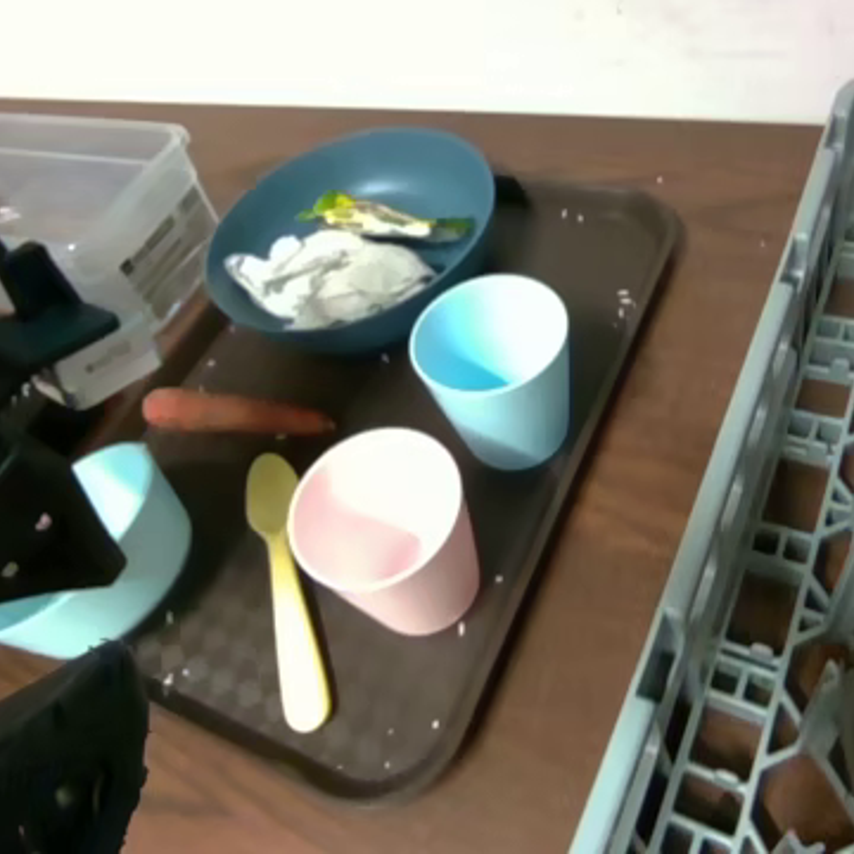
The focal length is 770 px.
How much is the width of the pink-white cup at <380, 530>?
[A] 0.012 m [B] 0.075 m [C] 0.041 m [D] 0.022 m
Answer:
[B]
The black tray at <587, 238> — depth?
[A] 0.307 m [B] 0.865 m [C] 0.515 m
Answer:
[C]
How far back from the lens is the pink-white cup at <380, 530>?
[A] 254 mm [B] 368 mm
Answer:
[B]
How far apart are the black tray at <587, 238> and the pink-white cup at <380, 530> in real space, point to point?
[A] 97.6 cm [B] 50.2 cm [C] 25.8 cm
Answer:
[C]
